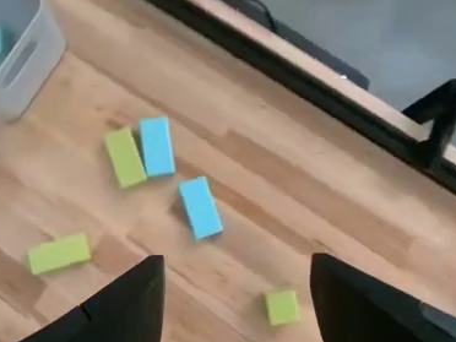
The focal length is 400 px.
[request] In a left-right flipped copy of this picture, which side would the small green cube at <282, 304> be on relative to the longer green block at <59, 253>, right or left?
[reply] left
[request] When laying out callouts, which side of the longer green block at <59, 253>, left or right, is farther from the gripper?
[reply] left
